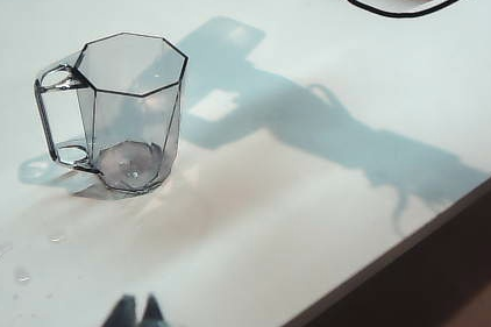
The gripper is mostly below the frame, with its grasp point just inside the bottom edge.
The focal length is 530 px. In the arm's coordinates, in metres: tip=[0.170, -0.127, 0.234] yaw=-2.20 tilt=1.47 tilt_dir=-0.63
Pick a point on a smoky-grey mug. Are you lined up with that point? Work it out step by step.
Smoky-grey mug: at (122, 115)
Going straight down, the gripper lands: below the picture
Error right in the picture ≈ -0.036 m
Error up in the picture ≈ 0.231 m
Picture right, in the arm's axes = (cos(yaw), sin(yaw)) = (cos(-2.20), sin(-2.20)) = (-0.589, -0.808)
Picture up, in the arm's axes = (-sin(yaw), cos(yaw)) = (0.808, -0.589)
Move = error right · picture right + error up · picture up = -0.036 · (-0.589, -0.808) + 0.231 · (0.808, -0.589) = (0.208, -0.107) m
Goal = tip + move = (0.170, -0.127) + (0.208, -0.107) = (0.378, -0.234) m
Length of the move = √(0.208² + (-0.107)²) = 0.234 m
Lined up (within 0.02 m)? 0.234 ≥ 0.02, so no
